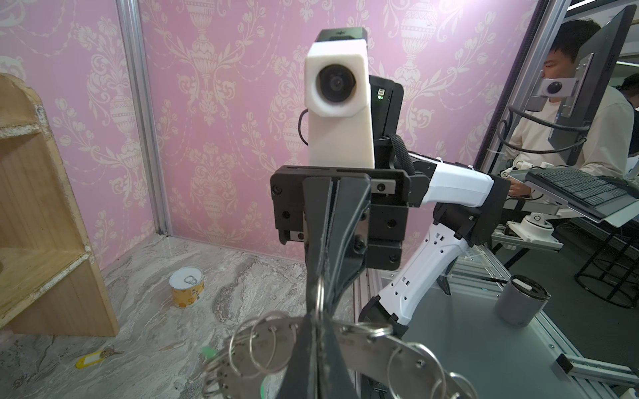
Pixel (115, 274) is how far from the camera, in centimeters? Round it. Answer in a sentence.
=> The camera is separated from pixel (115, 274) by 63 centimeters.
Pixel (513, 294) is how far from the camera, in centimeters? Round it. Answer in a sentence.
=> The camera is separated from pixel (513, 294) by 62 centimeters.
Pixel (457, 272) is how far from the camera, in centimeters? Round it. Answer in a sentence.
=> The camera is separated from pixel (457, 272) by 82 centimeters.
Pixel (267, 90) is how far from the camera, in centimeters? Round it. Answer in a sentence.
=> The camera is separated from pixel (267, 90) by 64 centimeters.
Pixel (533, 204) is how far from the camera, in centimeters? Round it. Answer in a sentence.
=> The camera is separated from pixel (533, 204) by 64 centimeters.
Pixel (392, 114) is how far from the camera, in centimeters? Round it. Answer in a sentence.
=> The camera is separated from pixel (392, 114) by 24 centimeters.
